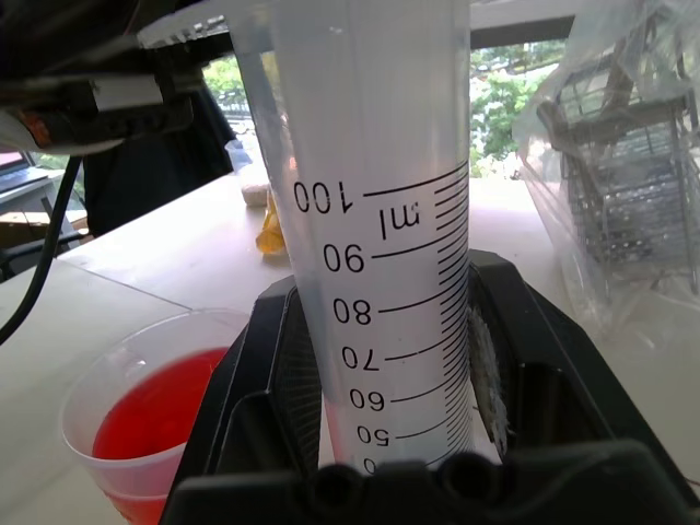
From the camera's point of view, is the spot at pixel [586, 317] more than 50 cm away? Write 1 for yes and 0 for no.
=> 0
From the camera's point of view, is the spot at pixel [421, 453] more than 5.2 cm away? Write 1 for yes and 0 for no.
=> 1
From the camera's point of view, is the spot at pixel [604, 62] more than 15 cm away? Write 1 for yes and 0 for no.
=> 1
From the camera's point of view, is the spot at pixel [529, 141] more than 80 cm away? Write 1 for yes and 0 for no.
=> 0
